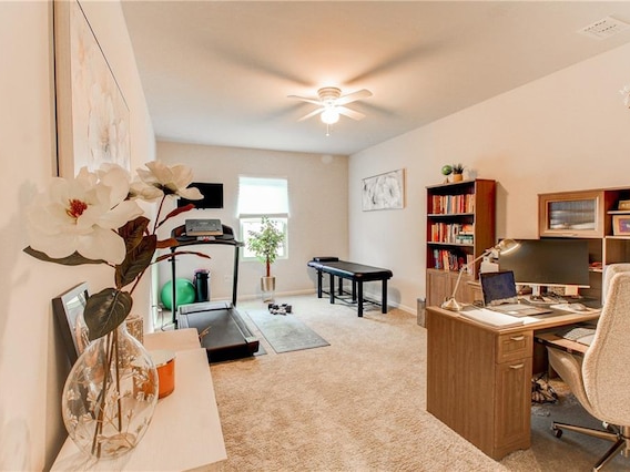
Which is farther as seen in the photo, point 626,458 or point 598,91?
point 598,91

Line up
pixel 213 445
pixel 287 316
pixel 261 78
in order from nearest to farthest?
pixel 213 445 → pixel 261 78 → pixel 287 316

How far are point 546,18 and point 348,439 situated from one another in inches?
120

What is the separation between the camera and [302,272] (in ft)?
20.7

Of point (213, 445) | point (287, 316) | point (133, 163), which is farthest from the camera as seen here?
point (287, 316)

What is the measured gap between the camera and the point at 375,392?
2.64 m

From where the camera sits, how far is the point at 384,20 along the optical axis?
7.28ft

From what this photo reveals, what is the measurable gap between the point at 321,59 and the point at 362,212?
370 centimetres

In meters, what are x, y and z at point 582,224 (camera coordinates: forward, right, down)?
(2.60, 2.13, -0.09)

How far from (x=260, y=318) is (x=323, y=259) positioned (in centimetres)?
182

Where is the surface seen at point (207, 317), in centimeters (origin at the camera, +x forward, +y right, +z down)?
(414, -132, 100)

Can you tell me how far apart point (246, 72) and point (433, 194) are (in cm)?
266

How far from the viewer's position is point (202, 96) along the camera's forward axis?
141 inches

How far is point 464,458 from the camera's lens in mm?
1871

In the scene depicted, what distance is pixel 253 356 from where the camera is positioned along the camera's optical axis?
11.2ft

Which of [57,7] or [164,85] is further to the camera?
[164,85]

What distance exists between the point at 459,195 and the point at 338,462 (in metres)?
3.09

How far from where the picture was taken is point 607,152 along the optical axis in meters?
2.64

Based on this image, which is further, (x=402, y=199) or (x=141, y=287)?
(x=402, y=199)

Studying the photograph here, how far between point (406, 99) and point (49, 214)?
3.63 metres

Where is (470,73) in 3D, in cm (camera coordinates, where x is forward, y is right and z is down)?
(301, 143, -149)

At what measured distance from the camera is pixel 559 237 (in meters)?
2.78

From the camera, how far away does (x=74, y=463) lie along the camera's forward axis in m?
0.80
